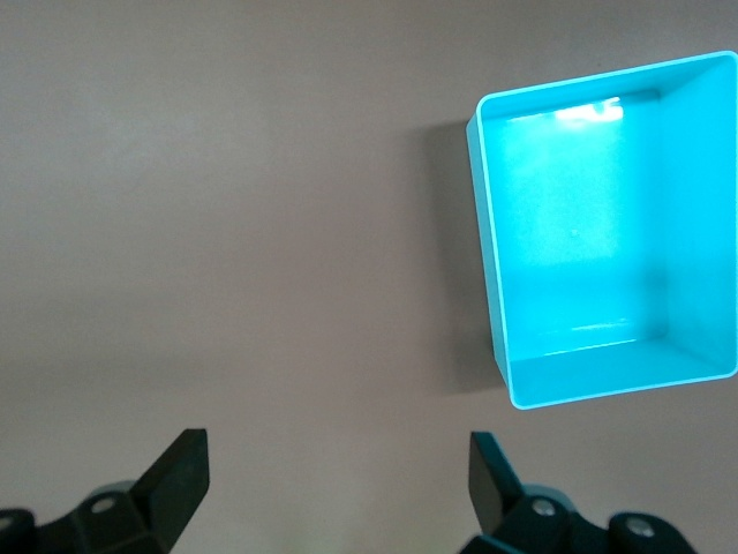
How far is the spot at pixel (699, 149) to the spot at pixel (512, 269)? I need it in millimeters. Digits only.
225
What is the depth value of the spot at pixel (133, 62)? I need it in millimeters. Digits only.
500
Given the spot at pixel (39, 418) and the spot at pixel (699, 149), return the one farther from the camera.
spot at pixel (39, 418)
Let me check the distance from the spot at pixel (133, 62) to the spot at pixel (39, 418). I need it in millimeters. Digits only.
474
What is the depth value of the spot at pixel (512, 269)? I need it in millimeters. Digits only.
545
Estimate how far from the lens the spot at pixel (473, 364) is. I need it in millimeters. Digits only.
571
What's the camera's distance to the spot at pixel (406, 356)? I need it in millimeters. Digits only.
570
